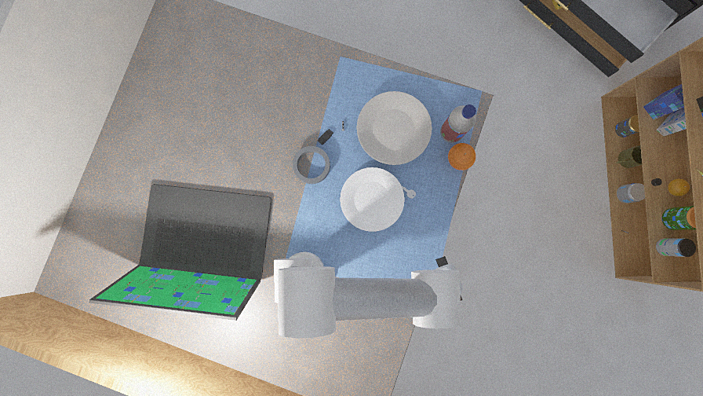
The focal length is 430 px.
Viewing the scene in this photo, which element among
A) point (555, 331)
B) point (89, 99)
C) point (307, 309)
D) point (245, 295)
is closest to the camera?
point (307, 309)

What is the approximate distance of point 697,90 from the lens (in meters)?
1.470

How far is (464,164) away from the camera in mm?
1099

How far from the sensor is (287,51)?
1.198 meters

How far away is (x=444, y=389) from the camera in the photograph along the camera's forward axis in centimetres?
186.6

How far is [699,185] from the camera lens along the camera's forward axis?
144.0 centimetres

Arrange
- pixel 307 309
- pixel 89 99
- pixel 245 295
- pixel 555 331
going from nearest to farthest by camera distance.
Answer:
pixel 307 309, pixel 245 295, pixel 89 99, pixel 555 331

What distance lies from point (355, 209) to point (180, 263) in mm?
488

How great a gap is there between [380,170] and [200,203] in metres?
0.494

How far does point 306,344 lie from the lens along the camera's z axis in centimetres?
112.2

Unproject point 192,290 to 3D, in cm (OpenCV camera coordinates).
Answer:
(-38.4, 22.3, 103.0)

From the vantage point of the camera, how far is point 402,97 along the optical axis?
1.158 metres

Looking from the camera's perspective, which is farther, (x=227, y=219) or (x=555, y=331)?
(x=555, y=331)

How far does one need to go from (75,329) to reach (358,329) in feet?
2.243

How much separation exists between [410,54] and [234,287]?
142.2 cm

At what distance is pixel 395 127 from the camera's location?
1167 millimetres

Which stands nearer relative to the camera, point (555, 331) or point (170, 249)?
point (170, 249)

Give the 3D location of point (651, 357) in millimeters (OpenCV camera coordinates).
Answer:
(1308, 692, 1860)

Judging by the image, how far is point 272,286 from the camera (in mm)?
1138

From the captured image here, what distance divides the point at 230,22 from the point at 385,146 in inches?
22.28

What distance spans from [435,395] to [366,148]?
50.04 inches

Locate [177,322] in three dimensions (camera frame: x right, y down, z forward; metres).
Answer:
(-0.462, 0.331, 1.135)
